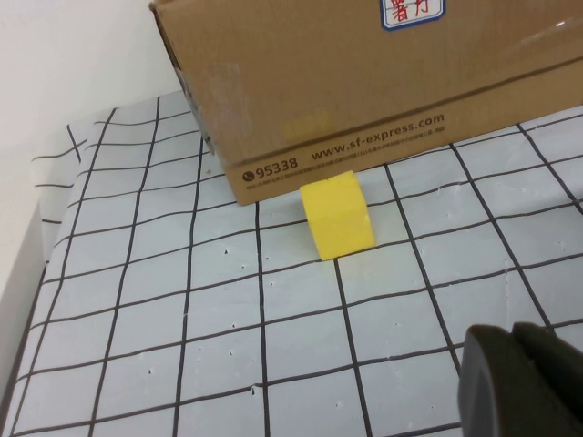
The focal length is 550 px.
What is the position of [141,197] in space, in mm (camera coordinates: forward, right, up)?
(467, -124, 24)

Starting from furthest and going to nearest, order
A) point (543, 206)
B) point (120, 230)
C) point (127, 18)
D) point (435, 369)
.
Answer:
point (127, 18)
point (120, 230)
point (543, 206)
point (435, 369)

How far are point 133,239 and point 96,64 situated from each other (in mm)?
239

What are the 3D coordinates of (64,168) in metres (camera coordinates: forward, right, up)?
(0.564, -0.228, 0.058)

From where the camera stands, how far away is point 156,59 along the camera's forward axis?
574mm

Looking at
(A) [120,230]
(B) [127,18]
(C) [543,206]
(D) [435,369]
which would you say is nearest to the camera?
(D) [435,369]

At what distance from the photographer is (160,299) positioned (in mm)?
372

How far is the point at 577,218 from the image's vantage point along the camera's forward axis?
0.334 meters

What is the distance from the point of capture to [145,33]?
55.4 centimetres

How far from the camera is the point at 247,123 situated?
1.219 ft

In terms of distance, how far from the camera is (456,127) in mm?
410

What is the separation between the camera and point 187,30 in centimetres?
32.1

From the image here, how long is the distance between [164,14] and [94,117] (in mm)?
311

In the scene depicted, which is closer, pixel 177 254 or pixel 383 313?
pixel 383 313

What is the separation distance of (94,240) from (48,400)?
139 millimetres

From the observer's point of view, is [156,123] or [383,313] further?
[156,123]

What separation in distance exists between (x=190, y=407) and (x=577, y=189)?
0.889 ft

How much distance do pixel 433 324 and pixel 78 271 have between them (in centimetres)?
26.1

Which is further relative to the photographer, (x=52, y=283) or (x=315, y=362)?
(x=52, y=283)

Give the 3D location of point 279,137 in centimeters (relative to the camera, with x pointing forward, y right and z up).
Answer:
(38.4, -0.6, 6.2)

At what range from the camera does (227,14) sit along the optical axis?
31.8 centimetres

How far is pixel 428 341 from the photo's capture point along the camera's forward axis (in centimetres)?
29.9

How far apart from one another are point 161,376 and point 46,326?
4.31 inches
